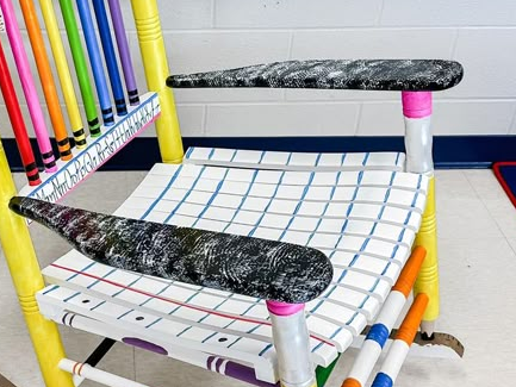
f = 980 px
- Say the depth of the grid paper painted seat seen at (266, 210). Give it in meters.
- 1.59 m
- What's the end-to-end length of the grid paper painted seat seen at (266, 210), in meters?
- 0.60 m
